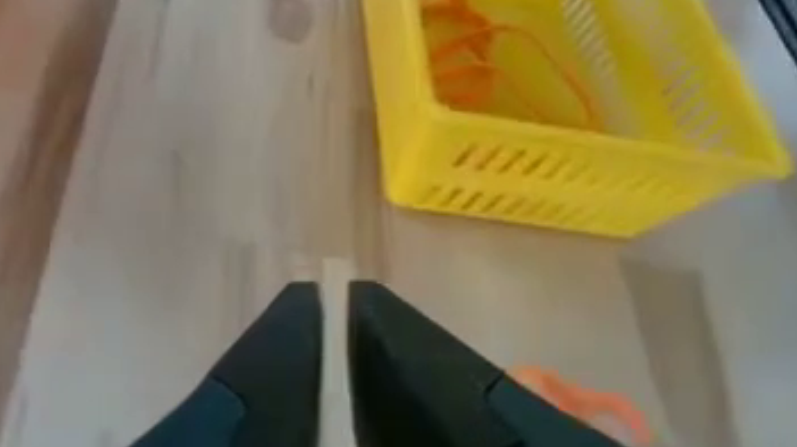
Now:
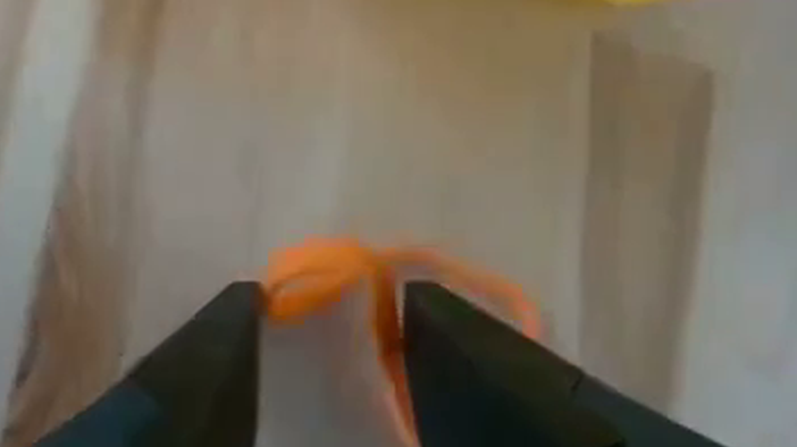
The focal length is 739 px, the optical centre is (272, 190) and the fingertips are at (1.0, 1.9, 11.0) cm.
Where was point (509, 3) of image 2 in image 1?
[566, 247]
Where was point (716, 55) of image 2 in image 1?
[697, 263]
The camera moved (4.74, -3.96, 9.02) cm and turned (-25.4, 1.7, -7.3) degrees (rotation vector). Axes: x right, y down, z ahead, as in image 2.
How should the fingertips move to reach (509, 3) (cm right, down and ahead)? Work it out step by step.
Match in image 1: (566, 247)
Lens distortion: small
Without the rotation = (566, 247) rotated by (25.4, -1.7, 7.3) degrees = (568, -52)
Disparity in x = 568 - 509 = 59 px
Pixels from centre = 568 - 272 = 296 px
Depth = (focal length × move right - pixels from centre × move ahead) / disparity = (739 × 4.74 - 296 × 9.02) / 59 = (3502.86 - 2669.92) / 59 = 832.94 / 59 = 14.1 cm
Right of the camera = (x - centre x) × depth / focal length = (509 - 272) × 14.1 / 739 = 4.5 cm
Down from the camera = (y - centre y) × depth / focal length = (3 - 190) × 14.1 / 739 = -3.6 cm
From the fingertips = (right, down, depth) - fingertips = (4.5, -3.6, 14.1) - (1.0, 1.9, 11.0) = (3.5, -5.5, 3.1) cm
Would the fingertips close on that exact spot? no
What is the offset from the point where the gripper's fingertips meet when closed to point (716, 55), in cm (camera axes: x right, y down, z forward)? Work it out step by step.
Match in image 1: (697, 263)
Lens distortion: small
Without the rotation = (697, 263) rotated by (25.4, -1.7, 7.3) degrees = (693, -17)
Disparity in y = -17 - 55 = -72 px
Pixels from centre = -17 - 190 = -207 px
Depth = (focal length × move down - pixels from centre × move ahead) / disparity = (739 × (-3.96) - (-207) × 9.02) / (-72) = (-2926.44 - (-1867.14)) / (-72) = -1059.3 / (-72) = 14.7 cm
Right of the camera = (x - centre x) × depth / focal length = (716 - 272) × 14.7 / 739 = 8.8 cm
Down from the camera = (y - centre y) × depth / focal length = (55 - 190) × 14.7 / 739 = -2.7 cm
From the fingertips = (right, down, depth) - fingertips = (8.8, -2.7, 14.7) - (1.0, 1.9, 11.0) = (7.8, -4.6, 3.7) cm
Would the fingertips close on that exact spot? no
